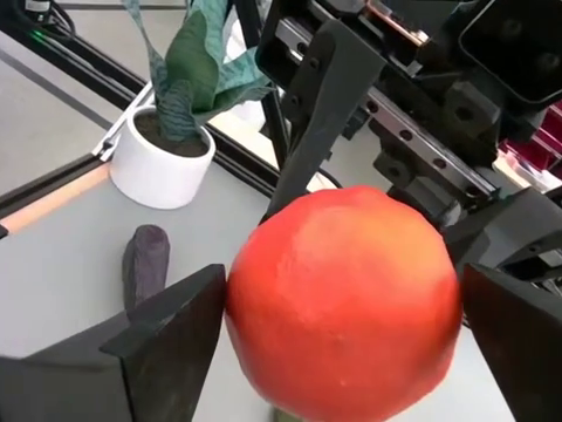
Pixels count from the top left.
In terms of distance to the camera, between the spot at x=347, y=201 and the spot at x=59, y=27 the larger belongs to the spot at x=59, y=27.
In terms of distance to the camera, between the spot at x=365, y=77 and the spot at x=60, y=314 the larger belongs to the spot at x=60, y=314.
In terms of distance to the camera, between the spot at x=386, y=347 and the spot at x=47, y=25 the larger belongs to the spot at x=47, y=25.
